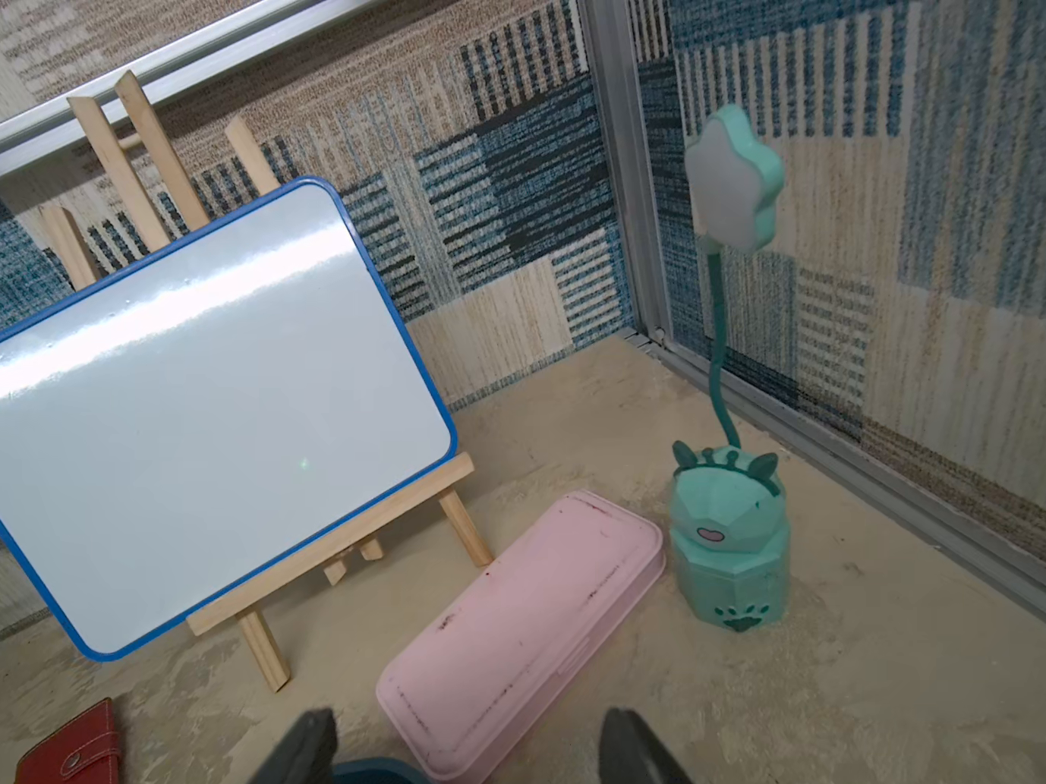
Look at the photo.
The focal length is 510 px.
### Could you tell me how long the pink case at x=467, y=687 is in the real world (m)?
0.199m, roughly.

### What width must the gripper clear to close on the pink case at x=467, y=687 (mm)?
Roughly 88mm.

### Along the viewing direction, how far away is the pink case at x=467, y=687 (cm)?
30.5cm, roughly.

